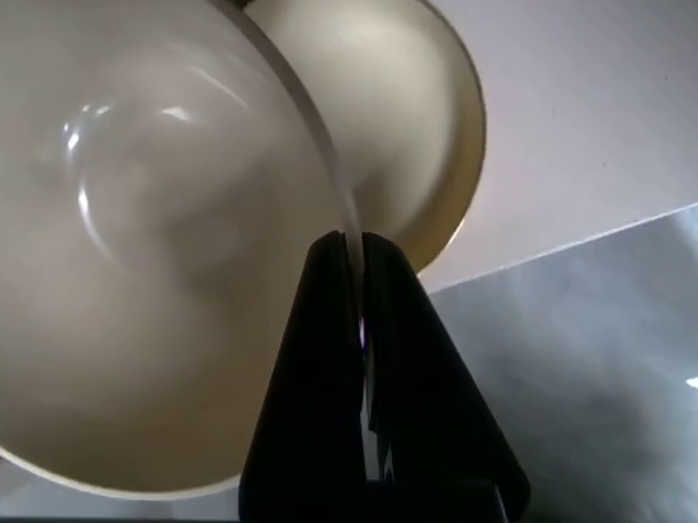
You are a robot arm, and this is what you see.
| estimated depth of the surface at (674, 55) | 178 millimeters |
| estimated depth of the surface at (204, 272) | 174 millimeters |
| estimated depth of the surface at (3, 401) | 152 millimeters |
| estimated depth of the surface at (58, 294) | 172 millimeters |
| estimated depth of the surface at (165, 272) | 177 millimeters |
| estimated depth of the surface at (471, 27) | 199 millimeters |
